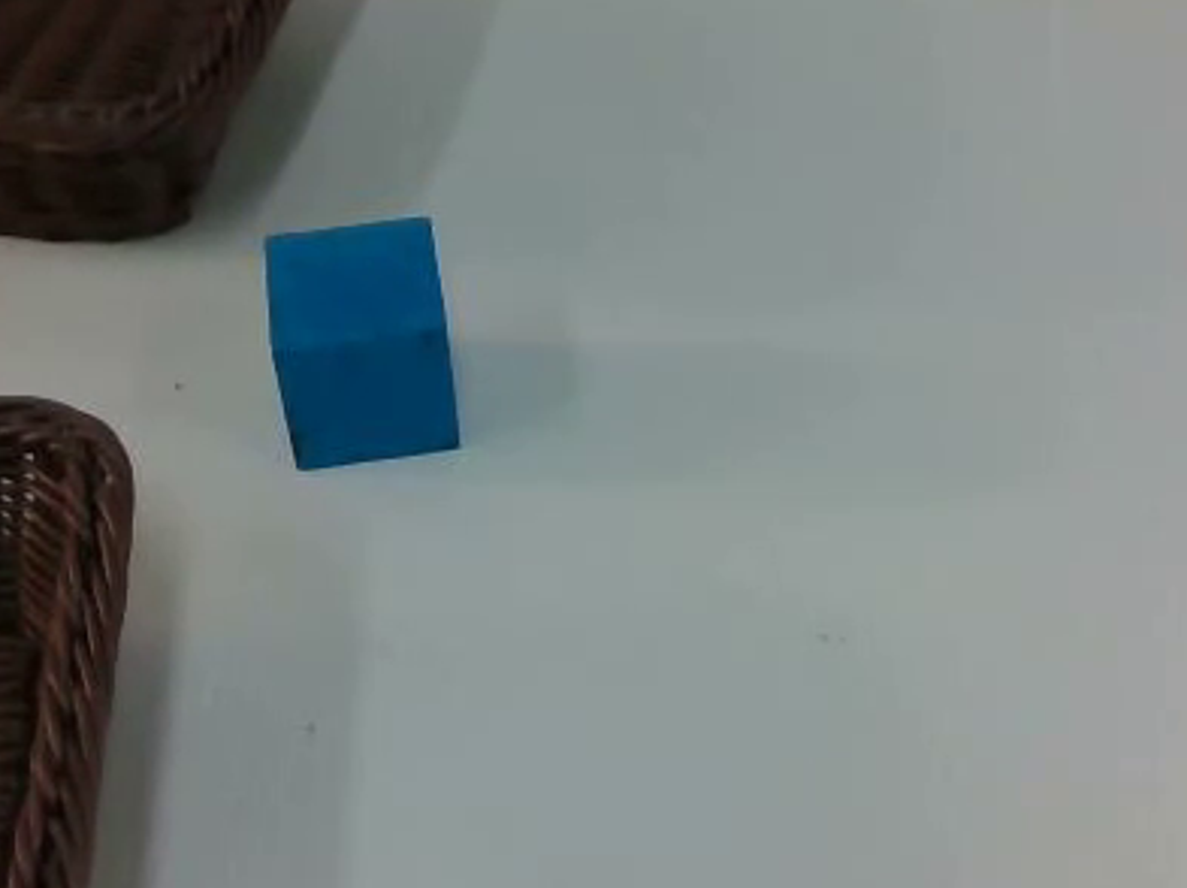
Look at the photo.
Q1. Jaw opening for the blue cube?
A1. 4.8 cm

Q2. Compute the depth of the blue cube in camera coordinates.
A2. 50.1 cm

